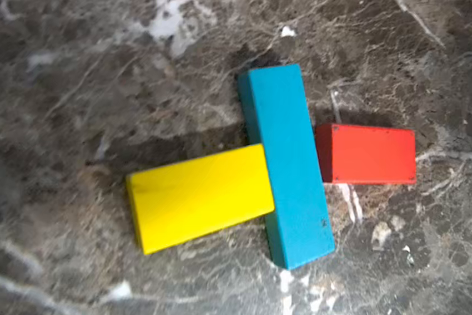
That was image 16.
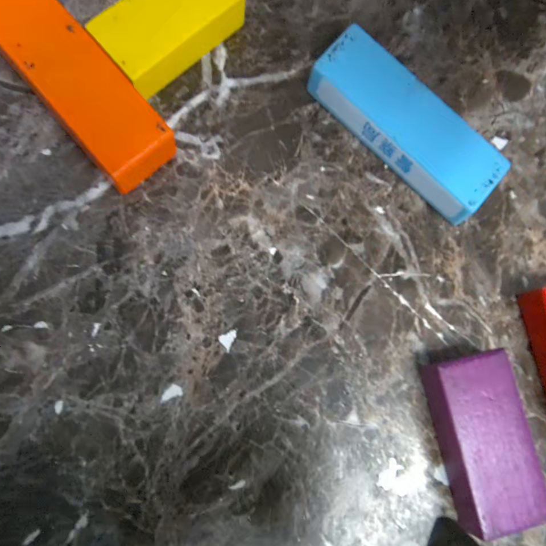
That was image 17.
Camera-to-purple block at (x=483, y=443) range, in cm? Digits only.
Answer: 13.9
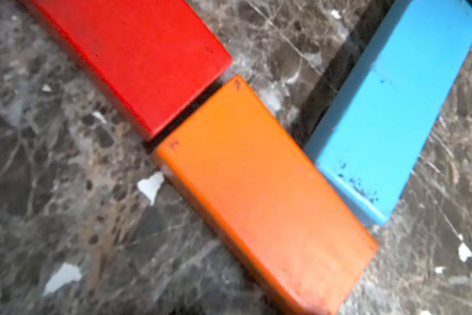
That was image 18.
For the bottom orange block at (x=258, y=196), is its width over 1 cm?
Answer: Yes.
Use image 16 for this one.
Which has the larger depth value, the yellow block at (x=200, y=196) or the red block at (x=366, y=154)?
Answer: red block
